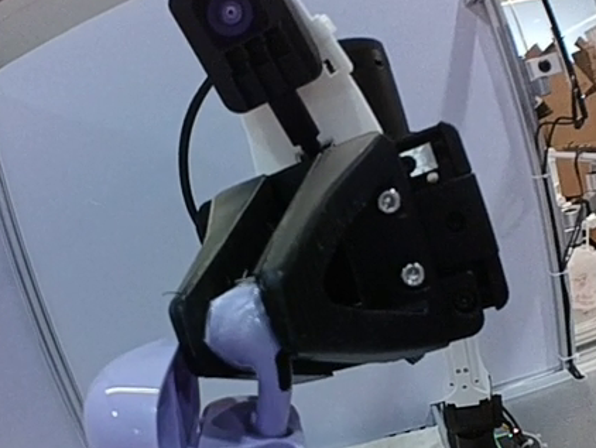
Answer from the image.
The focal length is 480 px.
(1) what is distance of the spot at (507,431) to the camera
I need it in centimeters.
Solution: Approximately 69.9 cm.
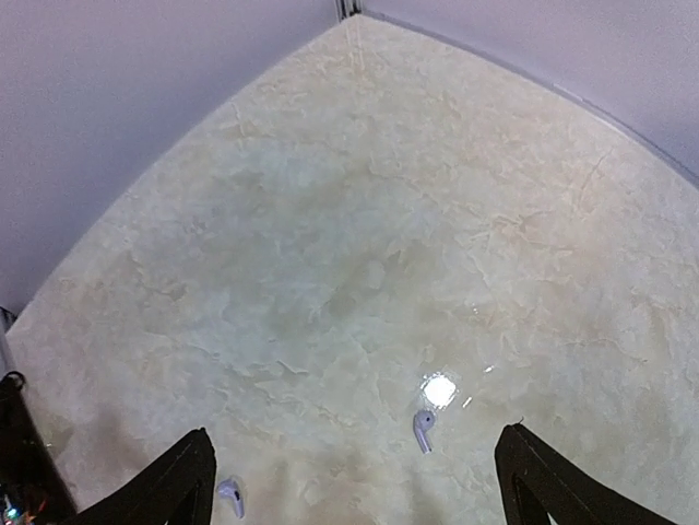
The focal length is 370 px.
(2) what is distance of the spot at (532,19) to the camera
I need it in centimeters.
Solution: Approximately 36.2 cm.
